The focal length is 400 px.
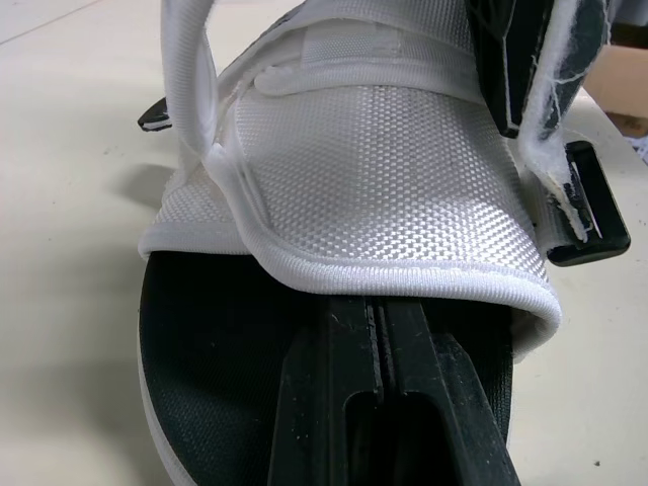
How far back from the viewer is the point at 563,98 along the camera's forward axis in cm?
7.9

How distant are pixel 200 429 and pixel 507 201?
82 millimetres

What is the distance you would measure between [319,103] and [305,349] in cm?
6.0

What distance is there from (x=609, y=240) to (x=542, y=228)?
1.3 cm

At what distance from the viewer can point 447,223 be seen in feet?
0.251

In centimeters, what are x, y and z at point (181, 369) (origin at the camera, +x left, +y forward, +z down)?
(3.3, 9.1, 2.9)

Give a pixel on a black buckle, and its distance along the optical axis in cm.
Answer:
(592,219), 8.5 cm

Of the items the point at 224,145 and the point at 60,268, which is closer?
the point at 224,145

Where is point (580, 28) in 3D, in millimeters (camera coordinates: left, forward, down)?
(-43, 69, -37)

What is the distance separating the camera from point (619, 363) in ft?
0.391

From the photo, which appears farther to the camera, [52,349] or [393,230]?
[52,349]

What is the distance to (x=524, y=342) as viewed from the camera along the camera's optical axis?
0.095 m

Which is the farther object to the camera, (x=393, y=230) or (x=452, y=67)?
(x=452, y=67)

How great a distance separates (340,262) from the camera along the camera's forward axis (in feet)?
0.233

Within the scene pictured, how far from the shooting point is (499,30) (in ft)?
0.270

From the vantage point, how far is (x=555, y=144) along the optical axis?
8.6cm

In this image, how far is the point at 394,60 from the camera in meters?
0.095

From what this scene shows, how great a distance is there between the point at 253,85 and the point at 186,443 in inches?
3.57
